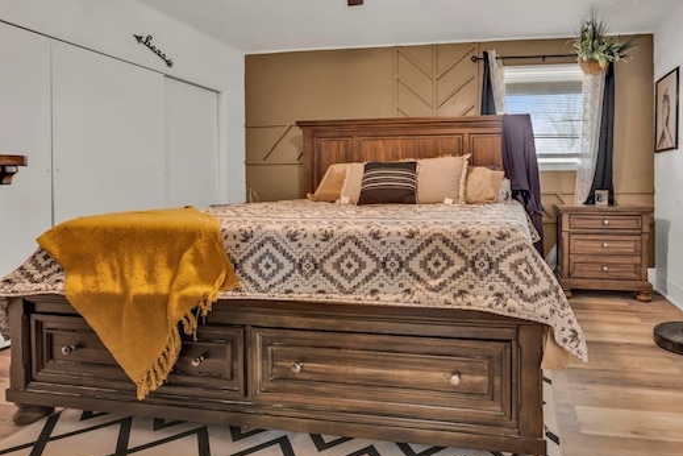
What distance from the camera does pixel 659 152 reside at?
4.17 meters

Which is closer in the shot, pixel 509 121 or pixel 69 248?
pixel 69 248

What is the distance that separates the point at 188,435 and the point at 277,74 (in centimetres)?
398

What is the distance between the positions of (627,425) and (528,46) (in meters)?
3.58

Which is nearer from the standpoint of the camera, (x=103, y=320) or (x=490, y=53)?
(x=103, y=320)

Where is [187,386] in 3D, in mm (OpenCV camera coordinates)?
(-574, 592, 1933)

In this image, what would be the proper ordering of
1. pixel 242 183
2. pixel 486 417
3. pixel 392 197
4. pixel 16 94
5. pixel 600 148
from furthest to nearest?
pixel 242 183 → pixel 600 148 → pixel 392 197 → pixel 16 94 → pixel 486 417

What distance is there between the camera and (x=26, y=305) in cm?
203

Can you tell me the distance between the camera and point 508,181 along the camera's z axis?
4.11 meters

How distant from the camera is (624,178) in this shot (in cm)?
444

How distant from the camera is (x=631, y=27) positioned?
4.17 metres

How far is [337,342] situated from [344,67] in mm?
3723

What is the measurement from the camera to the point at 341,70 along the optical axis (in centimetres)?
496

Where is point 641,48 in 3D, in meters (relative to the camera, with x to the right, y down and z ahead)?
(2.61, -1.56, 4.32)

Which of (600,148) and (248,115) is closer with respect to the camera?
(600,148)

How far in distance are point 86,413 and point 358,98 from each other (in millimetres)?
3642

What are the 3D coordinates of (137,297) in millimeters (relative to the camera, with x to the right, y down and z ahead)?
(-729, 247, 1851)

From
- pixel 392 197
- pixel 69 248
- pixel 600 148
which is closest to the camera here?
pixel 69 248

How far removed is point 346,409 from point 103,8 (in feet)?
10.8

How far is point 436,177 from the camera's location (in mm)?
3805

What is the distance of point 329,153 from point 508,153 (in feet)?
5.16

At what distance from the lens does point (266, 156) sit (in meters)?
5.27

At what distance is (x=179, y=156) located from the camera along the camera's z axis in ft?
15.0
